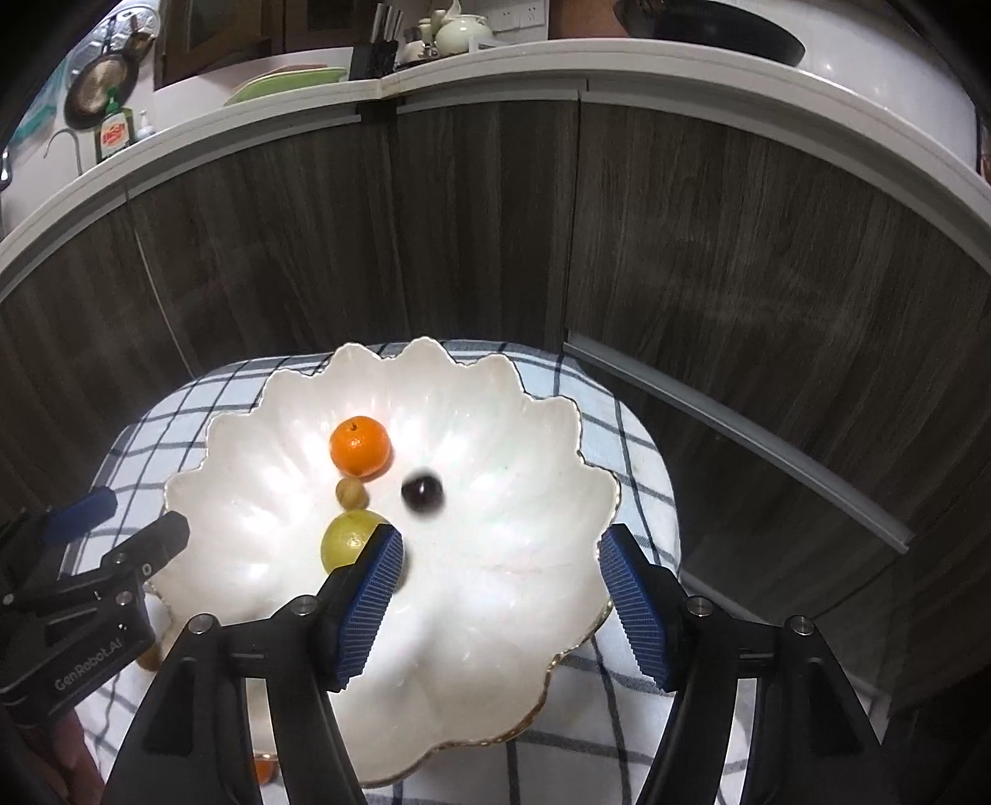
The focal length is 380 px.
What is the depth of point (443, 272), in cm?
61.0
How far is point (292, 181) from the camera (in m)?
0.434
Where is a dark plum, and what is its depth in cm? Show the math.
Pixel: (423, 491)
Opposite edges: (413, 476), (434, 514)
Span in pixels = √((434 - 413)² + (514 - 476)²) = 43 px
Physical span ≈ 3.0 cm
Distance from the camera = focal length · physical span / span in pixels = 380 · 3.0 / 43 = 26.5 cm
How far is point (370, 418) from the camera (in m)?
0.265
